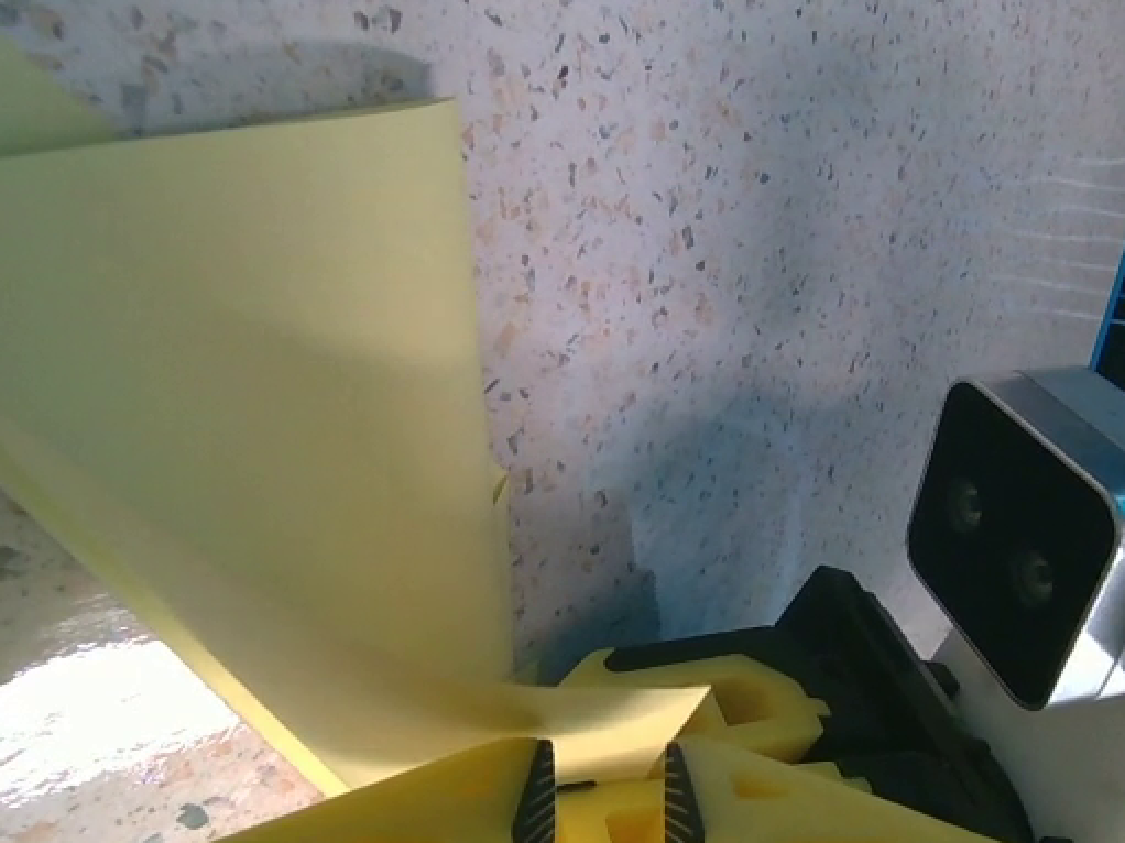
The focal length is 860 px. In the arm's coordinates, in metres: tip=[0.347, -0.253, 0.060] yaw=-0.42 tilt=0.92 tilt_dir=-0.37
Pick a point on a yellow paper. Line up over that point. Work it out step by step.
Yellow paper: pixel (199, 344)
Where the gripper would land: (349, 628)
Offset right in the image ≈ -0.012 m
Offset up in the image ≈ 0.044 m
Image right, in the arm's axes = (cos(yaw), sin(yaw)) = (cos(-0.42), sin(-0.42)) = (0.913, -0.408)
Image up, in the arm's axes = (-sin(yaw), cos(yaw)) = (0.408, 0.913)
Move = offset right × image right + offset up × image up = -0.012 × (0.913, -0.408) + 0.044 × (0.408, 0.913) = (0.007, 0.045) m
New position = tip + move = (0.347, -0.253) + (0.007, 0.045) = (0.354, -0.208) m
Distance to move = √(0.007² + 0.045²) = 0.046 m
Lined up already (within 0.02 m)? 0.046 ≥ 0.02, so no
